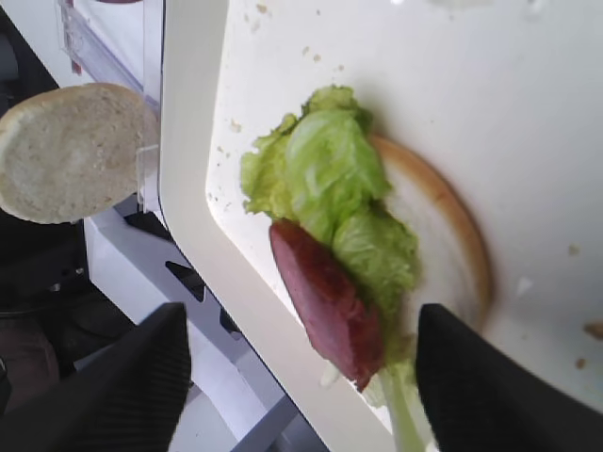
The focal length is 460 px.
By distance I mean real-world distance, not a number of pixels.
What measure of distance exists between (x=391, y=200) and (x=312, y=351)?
11.7cm

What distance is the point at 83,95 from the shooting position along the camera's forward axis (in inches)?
9.06

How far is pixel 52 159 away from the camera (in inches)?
9.47

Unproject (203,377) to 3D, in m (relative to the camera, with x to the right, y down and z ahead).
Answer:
(-0.023, 0.038, 0.107)

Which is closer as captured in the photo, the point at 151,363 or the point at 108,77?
the point at 151,363

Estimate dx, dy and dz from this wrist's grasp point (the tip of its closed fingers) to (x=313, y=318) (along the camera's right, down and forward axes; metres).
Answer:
(0.003, 0.004, 0.040)

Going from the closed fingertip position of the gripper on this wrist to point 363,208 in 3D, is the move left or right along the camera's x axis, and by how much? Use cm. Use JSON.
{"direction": "right", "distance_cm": 1.8}

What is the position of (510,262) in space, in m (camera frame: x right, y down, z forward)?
(0.059, 0.014, 0.132)

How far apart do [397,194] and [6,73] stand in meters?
3.689

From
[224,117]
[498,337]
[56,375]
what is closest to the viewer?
[498,337]

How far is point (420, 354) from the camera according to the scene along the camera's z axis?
9.5cm

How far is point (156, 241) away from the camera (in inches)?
16.75

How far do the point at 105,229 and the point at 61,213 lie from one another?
12.8 centimetres

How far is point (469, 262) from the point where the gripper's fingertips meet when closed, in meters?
0.051

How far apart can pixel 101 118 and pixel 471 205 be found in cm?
19.5

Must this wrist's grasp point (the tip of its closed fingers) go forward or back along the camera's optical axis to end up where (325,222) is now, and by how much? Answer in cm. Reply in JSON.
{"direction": "forward", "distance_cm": 2.1}

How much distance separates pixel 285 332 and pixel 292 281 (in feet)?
0.274

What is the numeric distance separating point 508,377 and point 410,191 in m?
0.063

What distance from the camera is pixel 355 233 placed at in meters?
0.140

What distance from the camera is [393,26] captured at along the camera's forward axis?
136 mm

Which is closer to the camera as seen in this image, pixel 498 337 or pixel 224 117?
pixel 498 337

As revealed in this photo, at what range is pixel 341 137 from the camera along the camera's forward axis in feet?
0.448

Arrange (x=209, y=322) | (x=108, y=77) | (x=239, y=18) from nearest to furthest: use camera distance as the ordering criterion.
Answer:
(x=239, y=18)
(x=108, y=77)
(x=209, y=322)

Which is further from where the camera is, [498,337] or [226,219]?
[226,219]

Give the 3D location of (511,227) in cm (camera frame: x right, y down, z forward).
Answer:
(5.7, 0.4, 12.8)

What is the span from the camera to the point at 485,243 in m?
0.136

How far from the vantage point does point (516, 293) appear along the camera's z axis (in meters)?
0.134
